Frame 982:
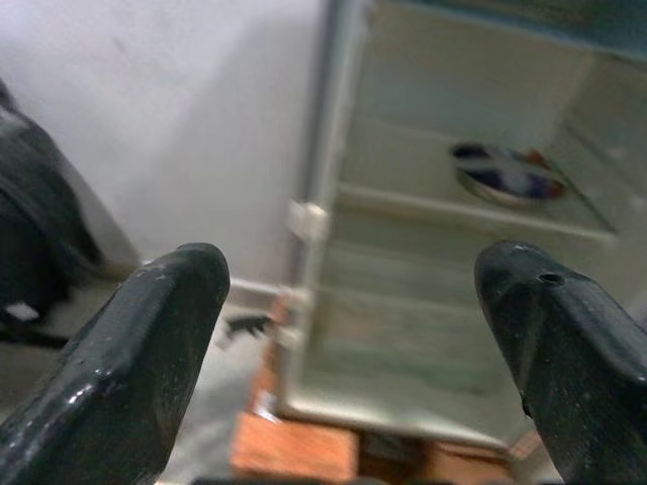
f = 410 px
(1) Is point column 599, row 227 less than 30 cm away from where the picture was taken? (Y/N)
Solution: N.
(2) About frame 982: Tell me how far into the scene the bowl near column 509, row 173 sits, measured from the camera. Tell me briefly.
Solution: 55.0 cm.
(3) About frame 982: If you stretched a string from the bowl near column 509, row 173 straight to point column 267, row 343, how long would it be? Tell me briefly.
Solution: Estimated: 73.4 cm.
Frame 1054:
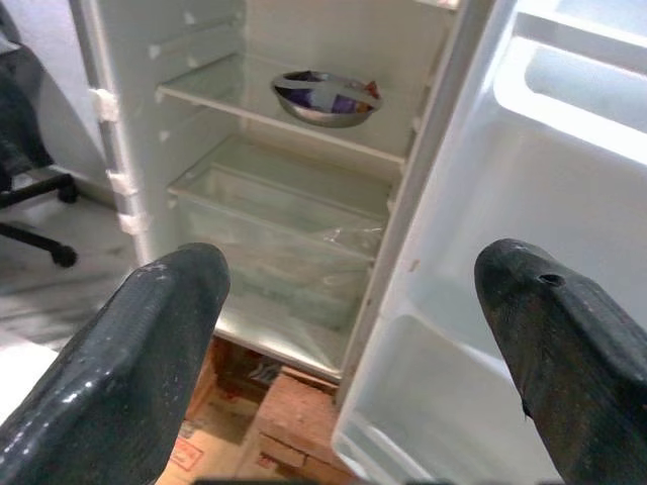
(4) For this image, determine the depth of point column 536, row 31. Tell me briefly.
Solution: Looks like 22.9 cm.
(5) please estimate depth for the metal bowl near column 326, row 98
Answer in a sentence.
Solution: That's 56.8 cm.
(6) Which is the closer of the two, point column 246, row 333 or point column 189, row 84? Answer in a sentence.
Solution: Point column 189, row 84 is closer to the camera.
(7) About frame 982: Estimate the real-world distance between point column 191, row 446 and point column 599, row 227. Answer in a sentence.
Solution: It's about 83.5 cm.
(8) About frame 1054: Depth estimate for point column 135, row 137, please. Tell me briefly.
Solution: Estimated at 58.2 cm.
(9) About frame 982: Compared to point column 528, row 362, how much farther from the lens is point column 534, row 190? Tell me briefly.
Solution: Approximately 46.0 cm.
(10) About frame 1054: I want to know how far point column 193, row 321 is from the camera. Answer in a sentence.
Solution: The depth is 8.0 cm.
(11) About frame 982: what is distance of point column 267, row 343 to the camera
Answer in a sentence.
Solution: Its depth is about 105.1 cm.
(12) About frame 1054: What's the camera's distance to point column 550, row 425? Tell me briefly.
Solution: About 7.2 cm.
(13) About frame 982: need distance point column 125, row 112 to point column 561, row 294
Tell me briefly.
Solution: 93.6 cm or so.
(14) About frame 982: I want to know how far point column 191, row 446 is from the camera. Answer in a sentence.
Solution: It's about 82.6 cm away.
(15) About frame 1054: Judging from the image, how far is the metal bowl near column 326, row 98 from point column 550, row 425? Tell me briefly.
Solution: approx 55.2 cm
